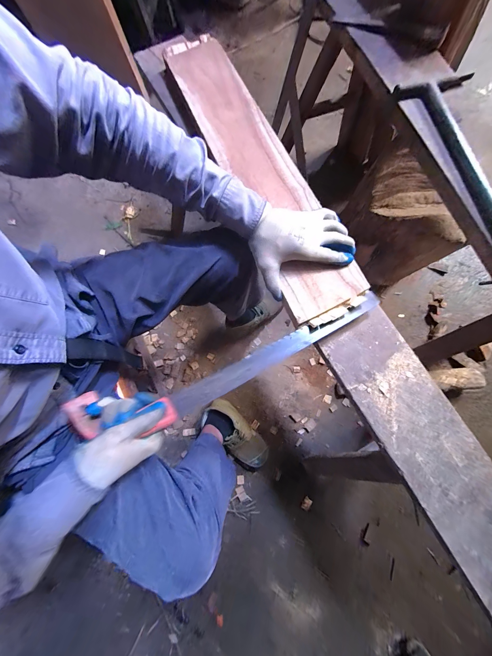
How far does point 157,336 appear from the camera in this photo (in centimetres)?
88.6

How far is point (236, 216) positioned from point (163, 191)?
10.9cm

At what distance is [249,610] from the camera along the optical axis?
70.1 cm

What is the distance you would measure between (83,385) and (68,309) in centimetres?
13.0

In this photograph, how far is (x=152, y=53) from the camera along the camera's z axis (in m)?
0.546

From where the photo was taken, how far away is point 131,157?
0.304 meters

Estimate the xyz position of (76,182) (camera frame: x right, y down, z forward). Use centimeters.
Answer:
(-69.1, -59.5, 97.9)

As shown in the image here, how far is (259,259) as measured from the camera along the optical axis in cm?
37.6

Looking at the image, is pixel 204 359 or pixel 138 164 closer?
pixel 138 164

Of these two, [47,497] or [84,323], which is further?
[84,323]

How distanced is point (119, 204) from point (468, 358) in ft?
4.829

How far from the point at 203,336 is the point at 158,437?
0.569 metres

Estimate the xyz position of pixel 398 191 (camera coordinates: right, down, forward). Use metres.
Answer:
(0.431, -0.386, 0.678)

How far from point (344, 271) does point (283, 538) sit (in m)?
0.828

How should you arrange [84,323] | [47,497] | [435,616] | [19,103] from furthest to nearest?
[435,616], [84,323], [47,497], [19,103]

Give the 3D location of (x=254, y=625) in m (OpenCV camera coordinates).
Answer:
(0.025, 0.849, 0.685)

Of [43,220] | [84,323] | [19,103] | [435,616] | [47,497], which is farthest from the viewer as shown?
[43,220]

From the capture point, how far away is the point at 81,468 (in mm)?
281

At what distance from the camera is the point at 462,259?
953 mm

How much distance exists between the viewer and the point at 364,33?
1.823 feet

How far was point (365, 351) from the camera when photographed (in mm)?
406

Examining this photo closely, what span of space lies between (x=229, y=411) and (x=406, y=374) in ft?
1.652

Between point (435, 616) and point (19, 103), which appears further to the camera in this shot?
point (435, 616)
